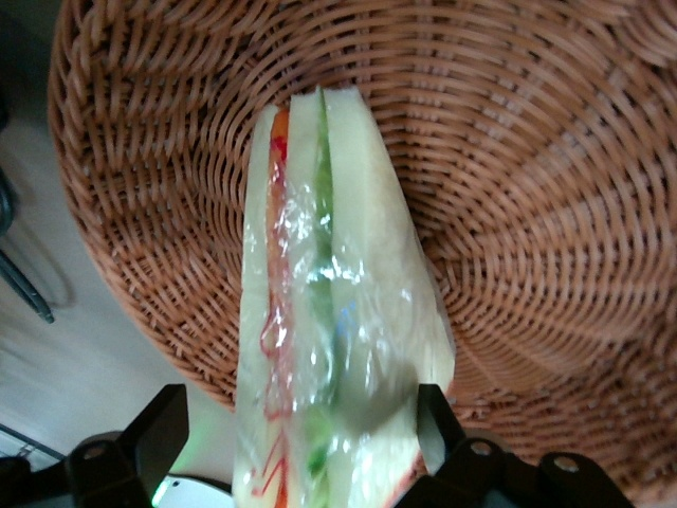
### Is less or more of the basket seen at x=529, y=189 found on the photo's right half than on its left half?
more

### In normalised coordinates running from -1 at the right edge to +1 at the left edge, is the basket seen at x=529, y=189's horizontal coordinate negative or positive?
negative

